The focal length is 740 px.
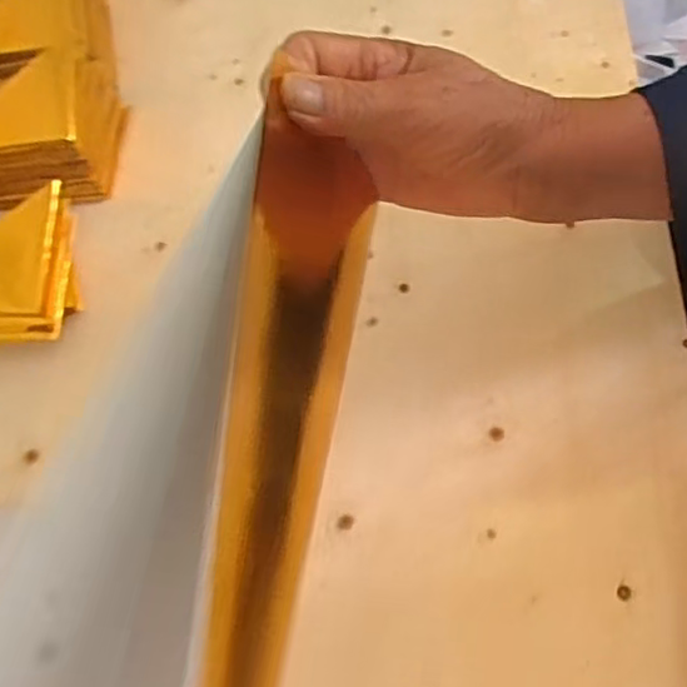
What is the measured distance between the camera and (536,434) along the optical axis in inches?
15.23

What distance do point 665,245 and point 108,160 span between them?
0.35 meters

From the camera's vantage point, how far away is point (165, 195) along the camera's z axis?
0.51 meters

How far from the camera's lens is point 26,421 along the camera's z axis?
0.47 m

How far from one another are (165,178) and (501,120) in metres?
0.29

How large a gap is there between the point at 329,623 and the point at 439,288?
195mm

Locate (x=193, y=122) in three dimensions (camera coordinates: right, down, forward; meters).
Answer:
(-0.094, -0.151, 0.541)

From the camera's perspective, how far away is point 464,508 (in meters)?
0.38

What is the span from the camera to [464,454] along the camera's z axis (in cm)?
39.2

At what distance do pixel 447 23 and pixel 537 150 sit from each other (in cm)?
27.4

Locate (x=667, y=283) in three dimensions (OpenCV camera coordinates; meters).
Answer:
(0.193, -0.035, 0.405)

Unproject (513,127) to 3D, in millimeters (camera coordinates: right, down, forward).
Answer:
(73, -90, 297)

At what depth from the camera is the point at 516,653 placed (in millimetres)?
344

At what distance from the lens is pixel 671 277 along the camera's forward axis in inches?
15.94

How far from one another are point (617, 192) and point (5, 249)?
344 millimetres

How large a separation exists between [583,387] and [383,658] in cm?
17.4

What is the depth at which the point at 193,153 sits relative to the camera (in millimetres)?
527

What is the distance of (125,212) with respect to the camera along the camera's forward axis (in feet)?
1.71
